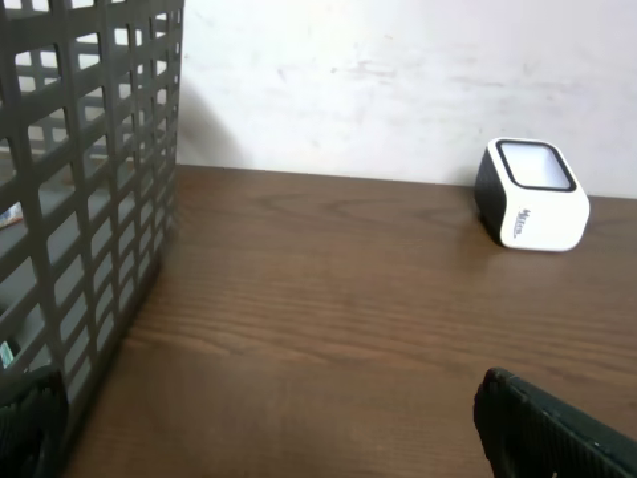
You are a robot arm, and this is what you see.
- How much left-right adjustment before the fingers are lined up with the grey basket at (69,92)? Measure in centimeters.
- Should be 7.8 centimeters to the left.
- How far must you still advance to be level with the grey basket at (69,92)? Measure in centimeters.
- Approx. 10.6 centimeters.
